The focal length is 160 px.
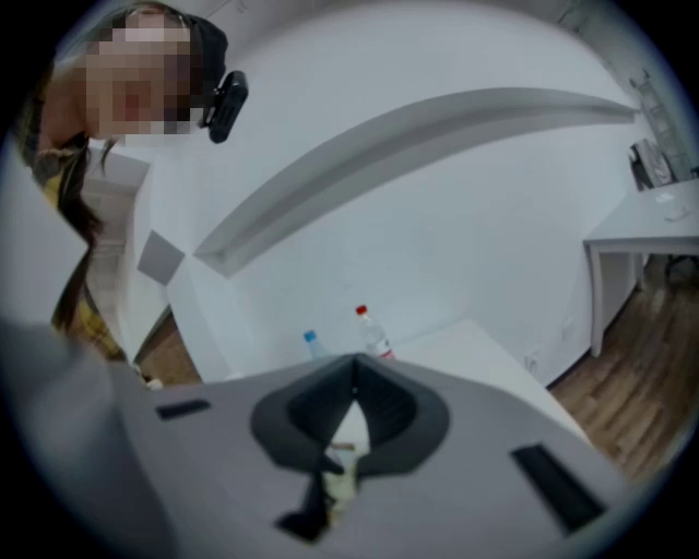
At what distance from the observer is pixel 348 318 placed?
24.49 inches

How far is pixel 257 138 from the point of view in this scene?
45.8cm

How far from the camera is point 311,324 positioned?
2.158 ft

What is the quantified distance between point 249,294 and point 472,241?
3.192 ft

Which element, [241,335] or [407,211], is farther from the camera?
[241,335]

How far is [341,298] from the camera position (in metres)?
0.622

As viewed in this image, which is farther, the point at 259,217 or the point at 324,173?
the point at 259,217

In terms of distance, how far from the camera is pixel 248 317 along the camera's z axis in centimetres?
73.4

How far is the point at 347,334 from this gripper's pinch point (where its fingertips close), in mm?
553

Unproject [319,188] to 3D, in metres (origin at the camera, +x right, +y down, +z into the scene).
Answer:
(-0.129, -0.345, 0.603)

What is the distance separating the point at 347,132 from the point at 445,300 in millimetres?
644

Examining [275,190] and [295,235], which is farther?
[295,235]

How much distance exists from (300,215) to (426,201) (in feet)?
1.585

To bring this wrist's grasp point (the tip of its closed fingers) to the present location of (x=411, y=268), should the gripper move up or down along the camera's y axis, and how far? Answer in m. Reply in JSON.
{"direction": "up", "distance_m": 0.078}

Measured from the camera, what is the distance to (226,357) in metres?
0.561

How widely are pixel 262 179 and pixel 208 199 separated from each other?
32.2cm

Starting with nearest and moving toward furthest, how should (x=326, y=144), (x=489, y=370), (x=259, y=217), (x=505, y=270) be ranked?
(x=489, y=370) < (x=326, y=144) < (x=505, y=270) < (x=259, y=217)

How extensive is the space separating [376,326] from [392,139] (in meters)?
0.670

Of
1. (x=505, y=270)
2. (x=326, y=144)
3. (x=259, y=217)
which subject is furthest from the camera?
(x=259, y=217)

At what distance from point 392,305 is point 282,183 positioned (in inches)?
23.26

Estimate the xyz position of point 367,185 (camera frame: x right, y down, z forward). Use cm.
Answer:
(5.7, -33.6, 56.8)

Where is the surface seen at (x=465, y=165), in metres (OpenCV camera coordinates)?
(0.433, -0.419, 0.486)

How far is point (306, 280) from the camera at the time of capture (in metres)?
0.647

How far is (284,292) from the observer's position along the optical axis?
674mm

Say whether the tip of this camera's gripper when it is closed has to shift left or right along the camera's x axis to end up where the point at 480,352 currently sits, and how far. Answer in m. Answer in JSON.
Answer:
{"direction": "right", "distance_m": 0.357}

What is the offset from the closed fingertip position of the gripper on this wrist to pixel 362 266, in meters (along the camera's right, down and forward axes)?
(0.043, -0.083, 0.490)

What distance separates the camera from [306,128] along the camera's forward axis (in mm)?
416
